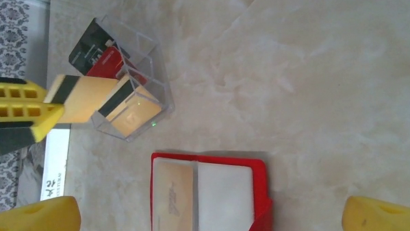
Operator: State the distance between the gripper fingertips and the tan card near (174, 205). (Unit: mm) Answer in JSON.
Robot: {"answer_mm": 193}
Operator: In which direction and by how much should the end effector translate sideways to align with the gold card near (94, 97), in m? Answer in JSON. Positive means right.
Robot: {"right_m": -0.12}
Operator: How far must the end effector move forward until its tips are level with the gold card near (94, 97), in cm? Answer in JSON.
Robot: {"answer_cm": 19}
